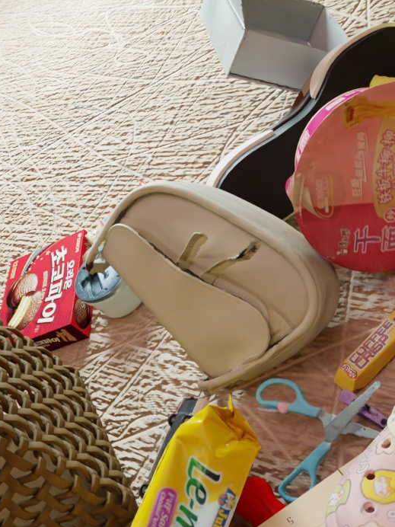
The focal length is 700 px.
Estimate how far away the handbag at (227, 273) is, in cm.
66.4
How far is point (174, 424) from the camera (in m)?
0.649
